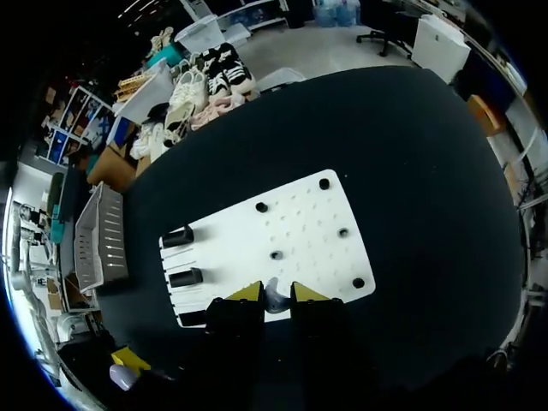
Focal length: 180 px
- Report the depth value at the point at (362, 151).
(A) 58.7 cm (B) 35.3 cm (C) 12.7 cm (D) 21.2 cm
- D
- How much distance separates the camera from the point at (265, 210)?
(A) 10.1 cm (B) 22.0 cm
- B
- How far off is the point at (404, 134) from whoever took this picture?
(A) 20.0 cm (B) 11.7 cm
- A
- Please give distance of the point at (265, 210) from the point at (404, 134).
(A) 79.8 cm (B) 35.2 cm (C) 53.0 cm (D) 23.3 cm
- D
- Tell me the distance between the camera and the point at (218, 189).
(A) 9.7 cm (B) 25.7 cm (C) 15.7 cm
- B
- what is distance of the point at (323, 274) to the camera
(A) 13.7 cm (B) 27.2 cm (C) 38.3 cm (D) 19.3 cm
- D
